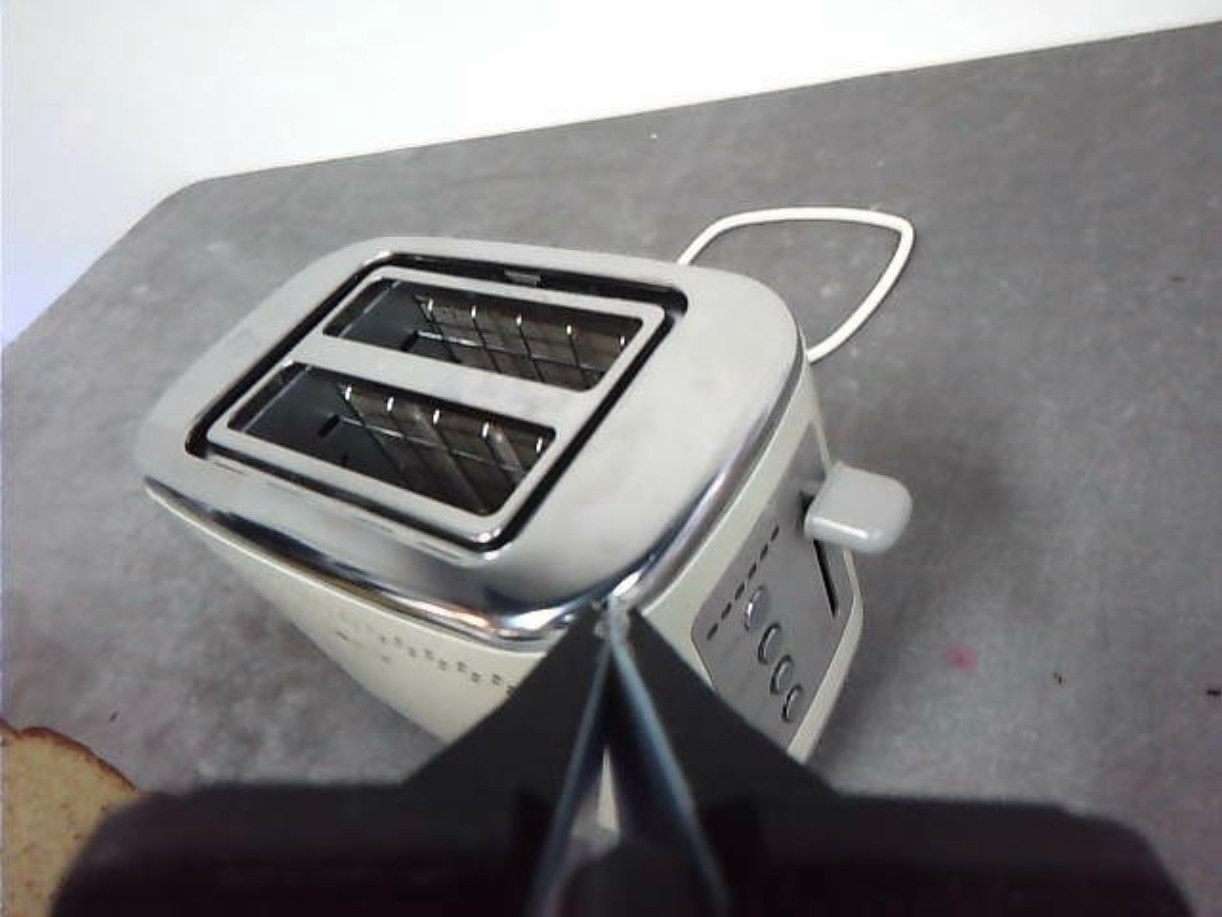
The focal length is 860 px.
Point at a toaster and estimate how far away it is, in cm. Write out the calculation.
Pixel: (455, 447)
Edge pixels: (140, 465), (903, 524)
Span in pixels = sqrt((903 - 140)**2 + (524 - 465)**2) = 765 px
Physical span ~ 27.3 cm
Depth = focal length * physical span / span in pixels = 860 * 27.3 / 765 = 30.7 cm
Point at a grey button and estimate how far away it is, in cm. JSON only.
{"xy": [783, 677], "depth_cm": 29.3}
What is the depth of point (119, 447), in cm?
69.2
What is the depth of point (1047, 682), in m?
0.35
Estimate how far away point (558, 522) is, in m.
0.24
